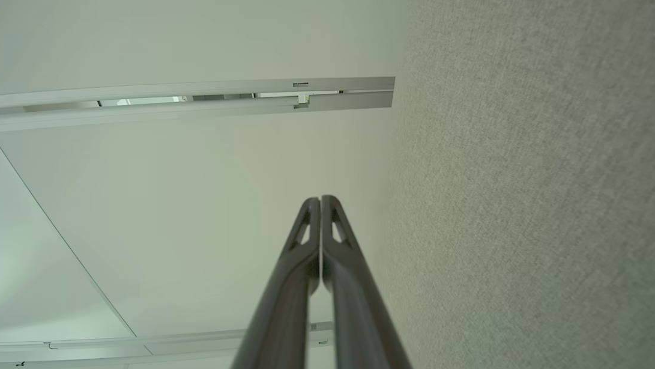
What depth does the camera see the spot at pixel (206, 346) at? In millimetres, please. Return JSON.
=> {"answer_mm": 1262}
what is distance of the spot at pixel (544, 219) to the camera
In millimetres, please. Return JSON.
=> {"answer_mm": 161}
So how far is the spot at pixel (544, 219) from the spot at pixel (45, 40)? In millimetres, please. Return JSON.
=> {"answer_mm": 904}
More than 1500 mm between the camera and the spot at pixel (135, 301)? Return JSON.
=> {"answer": false}
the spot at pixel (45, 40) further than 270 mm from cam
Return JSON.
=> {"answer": true}
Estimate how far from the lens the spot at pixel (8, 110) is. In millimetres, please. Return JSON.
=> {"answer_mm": 651}
